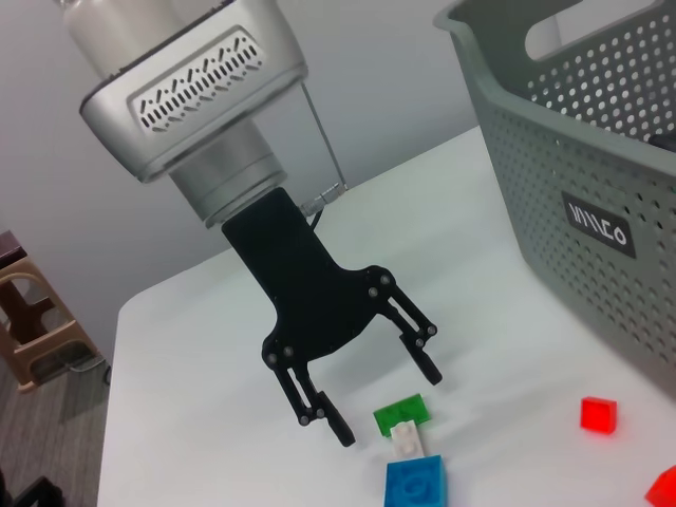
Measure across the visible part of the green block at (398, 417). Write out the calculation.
Actual size ≈ 3.1 cm
Edge pixels: (379, 425), (425, 406)
Size in pixels = √((425 - 379)² + (425 - 406)²) = 50 px
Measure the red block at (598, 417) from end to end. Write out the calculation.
Actual size ≈ 1.7 cm
Edge pixels: (598, 398), (598, 431)
Size in pixels = 431 - 398 = 33 px
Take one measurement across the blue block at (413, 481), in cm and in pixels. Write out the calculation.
Actual size ≈ 3.4 cm
Edge pixels: (386, 481), (446, 481)
Size in pixels = 446 - 386 = 60 px
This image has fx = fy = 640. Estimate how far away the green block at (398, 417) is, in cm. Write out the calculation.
Depth = focal length · actual size / size in pixels = 640 · 3.1 / 50 = 39.7 cm
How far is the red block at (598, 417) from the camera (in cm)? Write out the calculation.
Depth = focal length · actual size / size in pixels = 640 · 1.7 / 33 = 33.0 cm
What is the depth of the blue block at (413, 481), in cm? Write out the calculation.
Depth = focal length · actual size / size in pixels = 640 · 3.4 / 60 = 36.3 cm
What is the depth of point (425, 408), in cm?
39.8
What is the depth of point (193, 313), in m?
0.632
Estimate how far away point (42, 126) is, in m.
0.712
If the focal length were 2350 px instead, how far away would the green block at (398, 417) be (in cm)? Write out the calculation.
Depth = focal length · actual size / size in pixels = 2350 · 3.1 / 50 = 145.7 cm
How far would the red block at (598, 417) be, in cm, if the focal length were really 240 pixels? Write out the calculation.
Depth = focal length · actual size / size in pixels = 240 · 1.7 / 33 = 12.4 cm
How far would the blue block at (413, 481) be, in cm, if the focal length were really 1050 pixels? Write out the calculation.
Depth = focal length · actual size / size in pixels = 1050 · 3.4 / 60 = 59.5 cm
